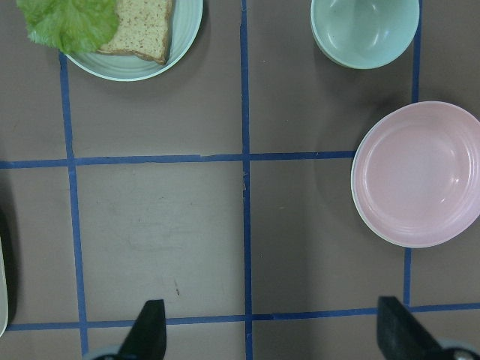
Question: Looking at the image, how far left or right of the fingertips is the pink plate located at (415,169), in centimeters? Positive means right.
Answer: 23.4

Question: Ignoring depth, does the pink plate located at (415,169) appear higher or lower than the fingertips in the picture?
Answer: higher

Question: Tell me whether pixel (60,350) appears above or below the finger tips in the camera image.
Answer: below

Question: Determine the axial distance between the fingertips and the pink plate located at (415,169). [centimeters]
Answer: 34.7

